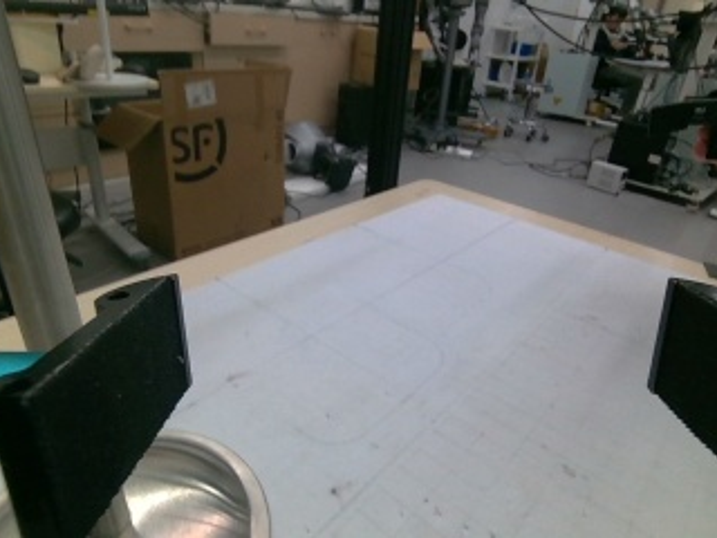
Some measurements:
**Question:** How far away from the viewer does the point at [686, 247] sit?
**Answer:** 225.7 centimetres, roughly.

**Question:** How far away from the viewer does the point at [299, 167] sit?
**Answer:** 269.1 centimetres, roughly.

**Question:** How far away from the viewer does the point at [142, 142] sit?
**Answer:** 167.4 centimetres, roughly.

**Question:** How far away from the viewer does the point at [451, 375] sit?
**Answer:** 37.4 centimetres, roughly.

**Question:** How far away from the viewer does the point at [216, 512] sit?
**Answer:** 25.5 centimetres, roughly.

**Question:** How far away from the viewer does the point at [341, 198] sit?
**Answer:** 252.5 centimetres, roughly.

